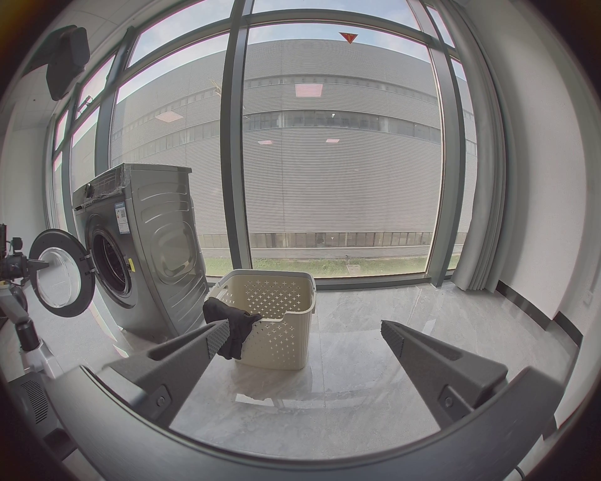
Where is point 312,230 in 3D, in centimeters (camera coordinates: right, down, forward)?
(7.7, -6.6, 105.5)

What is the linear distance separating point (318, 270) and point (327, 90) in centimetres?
118.0

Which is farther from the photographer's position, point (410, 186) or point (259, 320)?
point (410, 186)

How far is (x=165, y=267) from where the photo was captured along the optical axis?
55.3 cm

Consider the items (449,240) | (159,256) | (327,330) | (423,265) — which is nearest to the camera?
(159,256)

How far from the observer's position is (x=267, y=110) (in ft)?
2.648

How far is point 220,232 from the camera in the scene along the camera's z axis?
104.5 cm

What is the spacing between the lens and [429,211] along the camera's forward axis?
1008 mm

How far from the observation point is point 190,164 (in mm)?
895

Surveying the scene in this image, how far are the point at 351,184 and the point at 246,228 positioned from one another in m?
0.734

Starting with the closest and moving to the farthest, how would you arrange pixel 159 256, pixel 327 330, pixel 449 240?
1. pixel 159 256
2. pixel 327 330
3. pixel 449 240

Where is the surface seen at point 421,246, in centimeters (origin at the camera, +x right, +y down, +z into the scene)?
(94.3, 5.4, 109.6)

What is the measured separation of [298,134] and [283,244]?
699 mm

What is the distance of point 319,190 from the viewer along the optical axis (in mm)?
976

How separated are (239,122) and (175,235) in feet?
2.473

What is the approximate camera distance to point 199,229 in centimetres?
103.5

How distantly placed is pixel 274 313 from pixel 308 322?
326 millimetres

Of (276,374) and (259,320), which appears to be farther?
(276,374)

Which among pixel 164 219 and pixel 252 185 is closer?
pixel 164 219

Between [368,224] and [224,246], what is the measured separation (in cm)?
99.5

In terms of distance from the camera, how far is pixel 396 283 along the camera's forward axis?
3.660 ft

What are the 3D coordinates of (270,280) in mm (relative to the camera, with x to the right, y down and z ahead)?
(-132, 178, 700)

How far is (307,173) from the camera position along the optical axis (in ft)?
3.092
